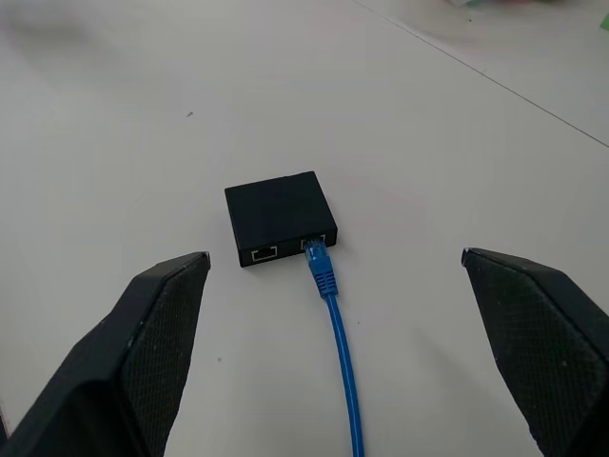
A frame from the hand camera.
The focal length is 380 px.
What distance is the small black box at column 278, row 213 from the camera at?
Estimated at 8.0 inches.

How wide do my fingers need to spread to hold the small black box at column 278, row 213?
About 2.1 inches across.

